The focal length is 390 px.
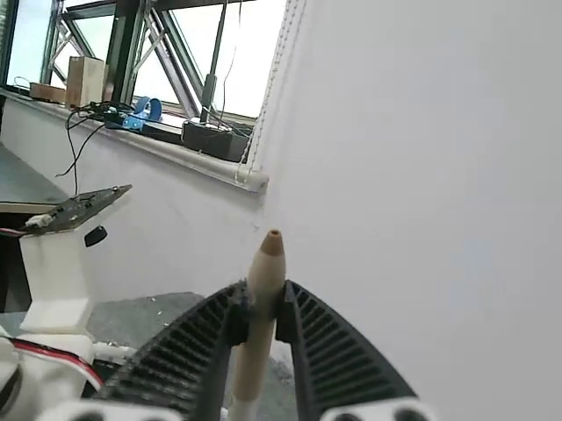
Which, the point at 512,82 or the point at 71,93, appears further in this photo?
the point at 71,93

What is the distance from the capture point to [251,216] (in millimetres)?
689

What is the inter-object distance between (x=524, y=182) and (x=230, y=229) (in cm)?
46.9

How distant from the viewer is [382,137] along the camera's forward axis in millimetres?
536

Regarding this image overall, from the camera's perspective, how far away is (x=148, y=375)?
8.4 cm

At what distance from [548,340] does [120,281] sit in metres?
0.91

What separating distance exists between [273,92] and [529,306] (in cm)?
48.6

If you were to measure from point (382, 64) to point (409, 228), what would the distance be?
8.86 inches

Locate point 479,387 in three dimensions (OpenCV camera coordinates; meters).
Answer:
(0.213, 0.198, 0.445)

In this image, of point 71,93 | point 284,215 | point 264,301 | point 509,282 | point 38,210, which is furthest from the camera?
point 71,93

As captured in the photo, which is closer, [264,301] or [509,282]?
[264,301]

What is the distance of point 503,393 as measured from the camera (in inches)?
16.85

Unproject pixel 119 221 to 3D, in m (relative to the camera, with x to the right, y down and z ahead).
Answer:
(-0.432, 0.027, 1.014)

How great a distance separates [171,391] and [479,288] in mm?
445

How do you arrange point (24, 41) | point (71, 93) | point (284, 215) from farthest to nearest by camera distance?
1. point (24, 41)
2. point (71, 93)
3. point (284, 215)

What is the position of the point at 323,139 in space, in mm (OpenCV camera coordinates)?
(53, -108, 601)

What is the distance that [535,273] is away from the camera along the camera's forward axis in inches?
16.49

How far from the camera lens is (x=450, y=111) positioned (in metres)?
0.48

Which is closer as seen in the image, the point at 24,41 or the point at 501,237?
the point at 501,237

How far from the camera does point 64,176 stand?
125.1cm

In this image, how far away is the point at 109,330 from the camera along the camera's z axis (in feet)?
1.91

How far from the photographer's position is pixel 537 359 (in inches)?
16.22

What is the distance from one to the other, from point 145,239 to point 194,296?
0.26 m
